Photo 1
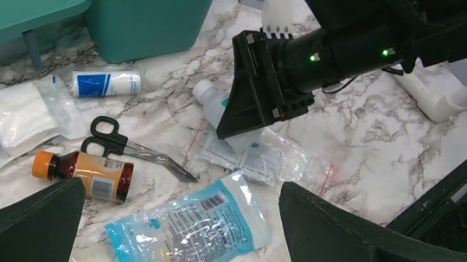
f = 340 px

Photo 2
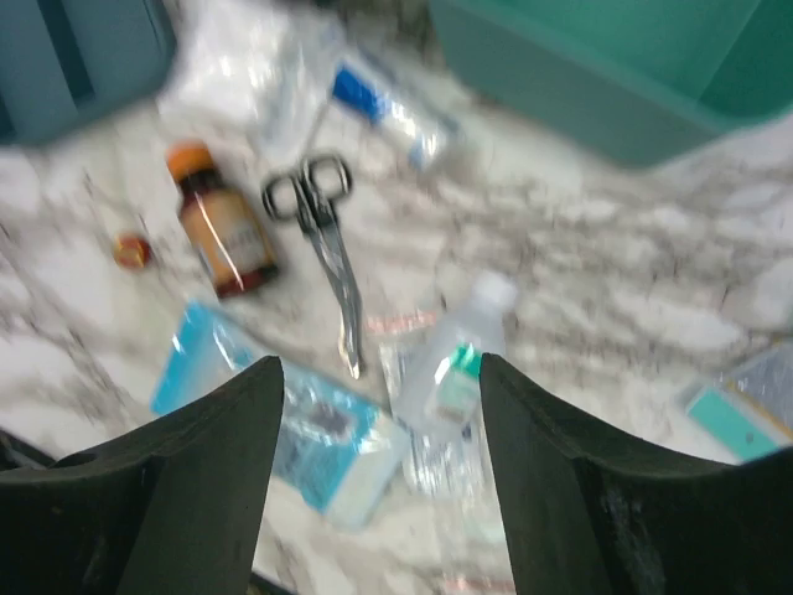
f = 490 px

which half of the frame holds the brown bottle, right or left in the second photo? left
